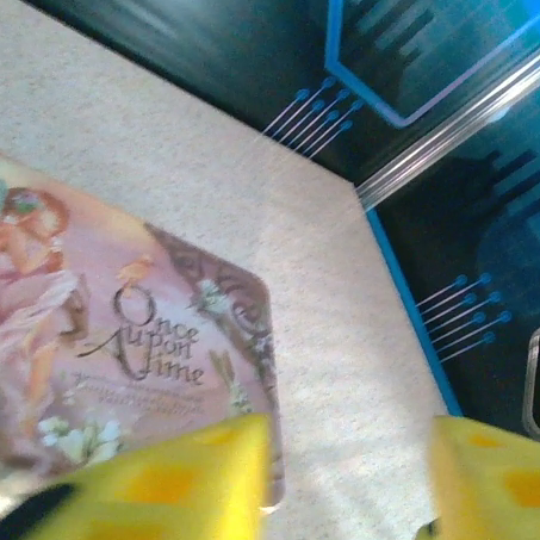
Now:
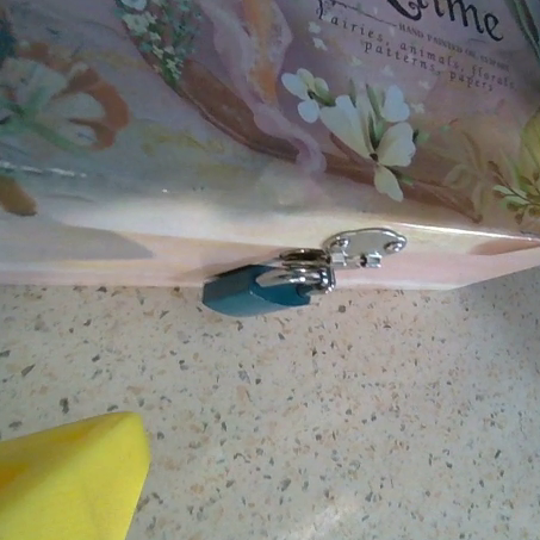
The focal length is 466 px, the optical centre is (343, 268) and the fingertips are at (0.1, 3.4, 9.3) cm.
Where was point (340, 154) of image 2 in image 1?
[62, 462]
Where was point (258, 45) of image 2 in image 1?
[29, 408]
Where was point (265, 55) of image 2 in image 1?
[32, 412]
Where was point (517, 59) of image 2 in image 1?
[212, 394]
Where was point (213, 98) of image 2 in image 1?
out of view
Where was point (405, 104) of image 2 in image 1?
[118, 429]
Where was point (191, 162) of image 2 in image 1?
out of view
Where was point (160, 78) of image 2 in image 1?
out of view
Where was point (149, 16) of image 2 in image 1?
out of view
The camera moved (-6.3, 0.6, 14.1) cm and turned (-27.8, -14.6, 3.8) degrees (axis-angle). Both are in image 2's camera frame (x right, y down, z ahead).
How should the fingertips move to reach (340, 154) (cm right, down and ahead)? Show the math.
Match in image 1: (62, 462)
Lens distortion: small
Corrected for the turn = (62, 462) rotated by (27.8, 14.6, -3.8) degrees = (224, 229)
Disparity in x = 224 - 340 = -116 px
Pixels from centre = 224 - 343 = -119 px
Depth = (focal length * move right - pixels from centre * move ahead) / disparity = (466 * (-6.3) - (-119) * 14.1) / (-116) = (-2935.8 - (-1677.9)) / (-116) = -1257.9 / (-116) = 10.8 cm
Right of the camera = (x - centre x) * depth / focal length = (340 - 343) * 10.8 / 466 = -0.1 cm
Down from the camera = (y - centre y) * depth / focal length = (154 - 268) * 10.8 / 466 = -2.6 cm
From the fingertips = (right, down, depth) - fingertips = (-0.1, -2.6, 10.8) - (0.1, 3.4, 9.3) = (-0.2, -6.0, 1.5) cm
Is that point where the fingertips would close? no
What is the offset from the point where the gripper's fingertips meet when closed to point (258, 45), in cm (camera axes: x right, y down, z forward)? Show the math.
Match in image 1: (29, 408)
Lens distortion: small
Corrected for the turn = (29, 408) rotated by (27.8, 14.6, -3.8) degrees = (188, 187)
Disparity in y = 187 - 45 = 142 px
Pixels from centre = 187 - 268 = -81 px
Depth = (focal length * move down - pixels from centre * move ahead) / disparity = (466 * 0.6 - (-81) * 14.1) / 142 = (279.6 - (-1142.1)) / 142 = 1421.7 / 142 = 10.0 cm
Right of the camera = (x - centre x) * depth / focal length = (258 - 343) * 10.0 / 466 = -1.8 cm
Down from the camera = (y - centre y) * depth / focal length = (45 - 268) * 10.0 / 466 = -4.8 cm
From the fingertips = (right, down, depth) - fingertips = (-1.8, -4.8, 10.0) - (0.1, 3.4, 9.3) = (-1.9, -8.2, 0.7) cm
Is that point where the fingertips would close? no
